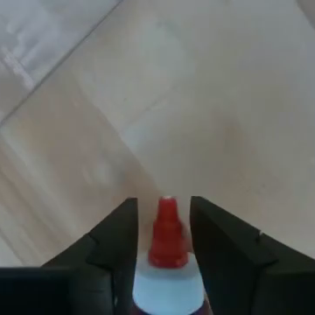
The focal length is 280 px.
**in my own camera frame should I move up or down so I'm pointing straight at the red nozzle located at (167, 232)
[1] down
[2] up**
1

